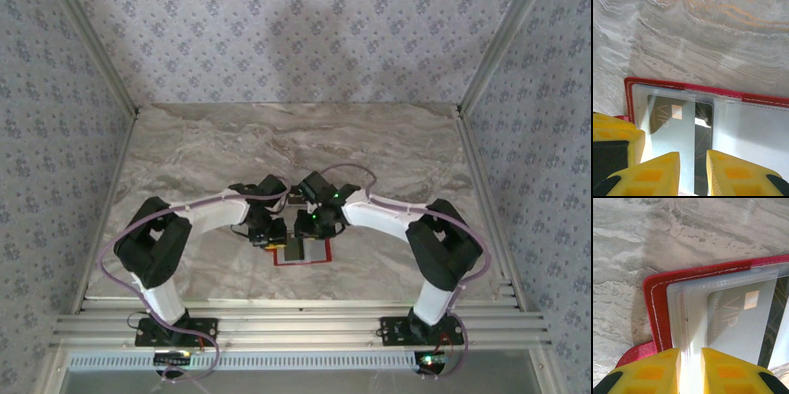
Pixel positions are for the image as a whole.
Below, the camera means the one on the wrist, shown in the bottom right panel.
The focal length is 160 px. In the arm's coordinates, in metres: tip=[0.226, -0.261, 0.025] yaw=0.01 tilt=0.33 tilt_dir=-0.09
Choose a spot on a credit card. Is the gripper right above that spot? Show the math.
Credit card: at (736, 316)
Where the gripper would land: (689, 352)
Offset right in the picture ≈ 0.029 m
Offset up in the picture ≈ 0.020 m
Picture right, in the arm's axes = (cos(yaw), sin(yaw)) = (cos(0.01), sin(0.01)) = (1.000, 0.010)
Picture up, in the arm's axes = (-sin(yaw), cos(yaw)) = (-0.010, 1.000)
Move = offset right * picture right + offset up * picture up = 0.029 * (1.000, 0.010) + 0.020 * (-0.010, 1.000) = (0.029, 0.020) m
Goal = tip + move = (0.226, -0.261) + (0.029, 0.020) = (0.255, -0.241) m
Length of the move = sqrt(0.029^2 + 0.020^2) = 0.035 m
Lined up (within 0.02 m)? 0.035 >= 0.02, so no
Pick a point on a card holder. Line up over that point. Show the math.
Card holder: at (656, 308)
Where the gripper would land: (689, 352)
Offset right in the picture ≈ -0.016 m
Offset up in the picture ≈ 0.031 m
Picture right, in the arm's axes = (cos(yaw), sin(yaw)) = (cos(0.01), sin(0.01)) = (1.000, 0.010)
Picture up, in the arm's axes = (-sin(yaw), cos(yaw)) = (-0.010, 1.000)
Move = offset right * picture right + offset up * picture up = -0.016 * (1.000, 0.010) + 0.031 * (-0.010, 1.000) = (-0.016, 0.031) m
Goal = tip + move = (0.226, -0.261) + (-0.016, 0.031) = (0.210, -0.230) m
Length of the move = sqrt((-0.016)^2 + 0.031^2) = 0.035 m
Lined up before moving (within 0.02 m)? 0.035 >= 0.02, so no
